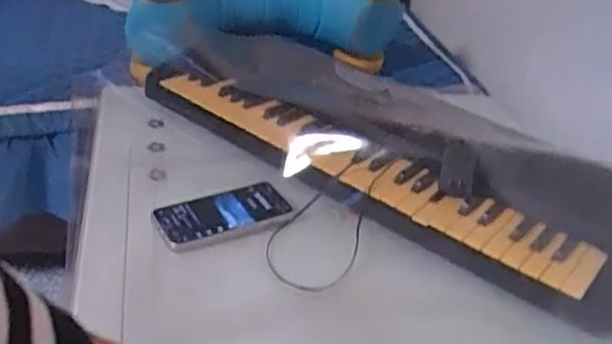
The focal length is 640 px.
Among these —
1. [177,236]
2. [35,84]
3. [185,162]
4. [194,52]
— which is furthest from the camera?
[35,84]

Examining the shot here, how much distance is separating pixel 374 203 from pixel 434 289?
157 mm

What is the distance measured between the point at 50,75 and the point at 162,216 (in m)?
0.50

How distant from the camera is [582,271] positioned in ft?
2.29

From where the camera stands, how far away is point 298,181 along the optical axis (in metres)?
0.84

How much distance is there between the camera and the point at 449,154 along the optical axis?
0.82 m

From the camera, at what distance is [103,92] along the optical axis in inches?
40.57

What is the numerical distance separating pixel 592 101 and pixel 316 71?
43.3cm

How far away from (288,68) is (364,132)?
0.732ft

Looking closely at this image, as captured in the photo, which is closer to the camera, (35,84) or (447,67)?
(35,84)

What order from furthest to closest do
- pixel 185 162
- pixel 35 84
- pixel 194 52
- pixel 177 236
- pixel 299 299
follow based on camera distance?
pixel 35 84 > pixel 194 52 > pixel 185 162 > pixel 177 236 > pixel 299 299

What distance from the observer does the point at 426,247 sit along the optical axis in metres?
0.76

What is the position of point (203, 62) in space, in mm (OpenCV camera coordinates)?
(-163, -173, 1009)

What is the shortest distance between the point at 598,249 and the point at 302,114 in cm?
42.2

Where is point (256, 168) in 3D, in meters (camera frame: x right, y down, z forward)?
(-0.069, -0.005, 0.883)

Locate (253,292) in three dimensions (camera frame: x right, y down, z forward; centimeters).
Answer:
(-5.8, 13.1, 69.4)

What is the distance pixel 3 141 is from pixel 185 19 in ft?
1.21

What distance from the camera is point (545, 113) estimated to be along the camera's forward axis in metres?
1.06

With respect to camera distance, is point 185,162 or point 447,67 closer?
point 185,162

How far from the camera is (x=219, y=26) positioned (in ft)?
3.37

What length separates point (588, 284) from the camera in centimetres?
68.9

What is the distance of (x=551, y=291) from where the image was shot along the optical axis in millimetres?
687
